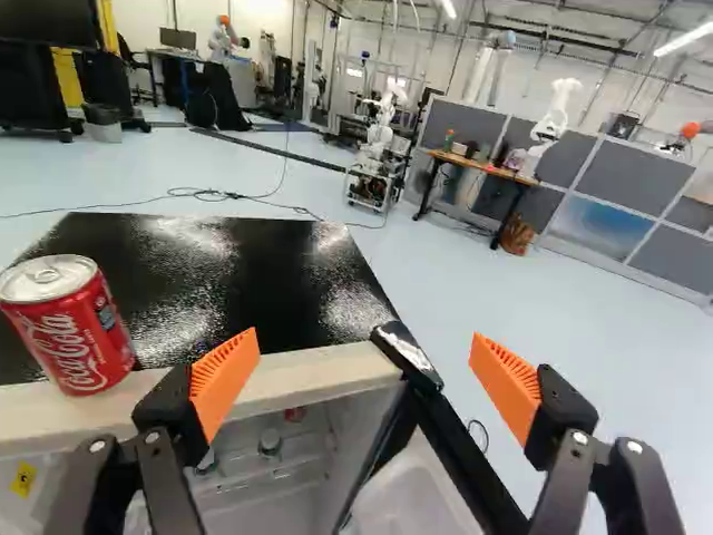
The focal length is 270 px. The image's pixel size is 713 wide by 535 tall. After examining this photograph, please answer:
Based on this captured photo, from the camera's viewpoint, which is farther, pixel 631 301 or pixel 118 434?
pixel 631 301

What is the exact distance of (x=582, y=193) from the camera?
8.819 feet

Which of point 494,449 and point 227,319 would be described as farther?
point 494,449

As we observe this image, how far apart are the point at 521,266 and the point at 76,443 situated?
9.763 feet

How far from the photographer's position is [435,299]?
6.124 ft

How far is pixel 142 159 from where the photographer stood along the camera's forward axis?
2869mm

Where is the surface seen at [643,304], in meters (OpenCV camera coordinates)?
(2.553, 0.228, 2.409)

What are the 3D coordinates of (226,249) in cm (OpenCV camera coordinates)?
(-22.8, -5.0, 43.6)

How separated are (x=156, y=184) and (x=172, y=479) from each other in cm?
313.5

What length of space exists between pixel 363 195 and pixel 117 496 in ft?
10.11

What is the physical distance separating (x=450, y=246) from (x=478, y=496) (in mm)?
2584

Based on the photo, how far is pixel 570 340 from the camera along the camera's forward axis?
1.78 metres

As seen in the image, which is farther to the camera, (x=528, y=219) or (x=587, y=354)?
(x=528, y=219)

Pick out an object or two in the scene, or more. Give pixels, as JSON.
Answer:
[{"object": "black cable", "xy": [208, 194]}]

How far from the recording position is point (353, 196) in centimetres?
300.2

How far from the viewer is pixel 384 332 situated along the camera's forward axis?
0.33 m

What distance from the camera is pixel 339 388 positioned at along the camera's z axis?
0.900ft

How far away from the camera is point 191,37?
4.84 m
